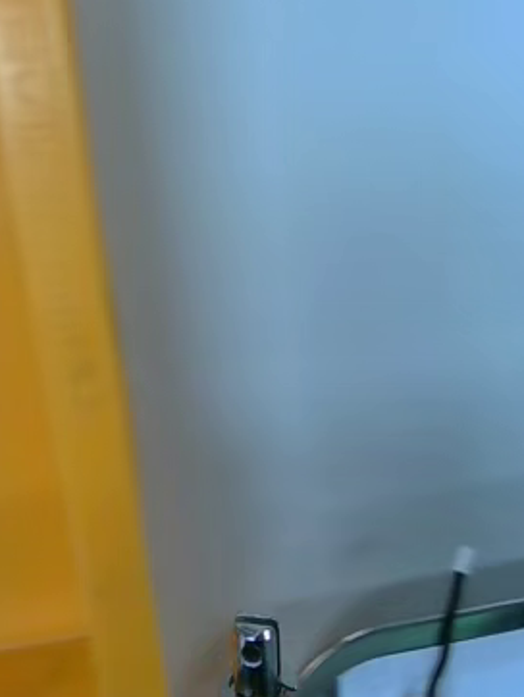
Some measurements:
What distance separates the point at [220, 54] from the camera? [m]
Approximately 0.217 m.

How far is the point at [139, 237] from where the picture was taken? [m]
Its depth is about 0.225 m.

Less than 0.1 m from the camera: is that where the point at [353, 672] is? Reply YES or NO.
NO

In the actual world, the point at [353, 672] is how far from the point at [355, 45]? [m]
About 0.211 m.

